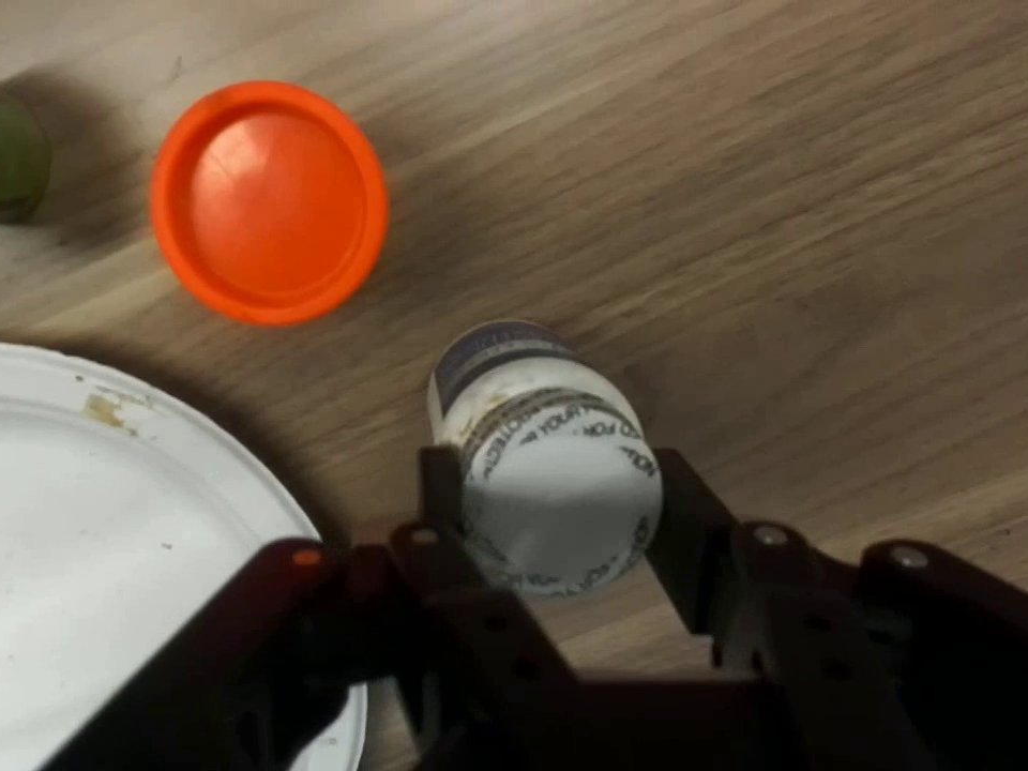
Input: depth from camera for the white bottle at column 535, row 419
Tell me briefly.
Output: It's about 5.9 inches away.
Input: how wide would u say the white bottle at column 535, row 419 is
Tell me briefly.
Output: Just about 1.4 inches.
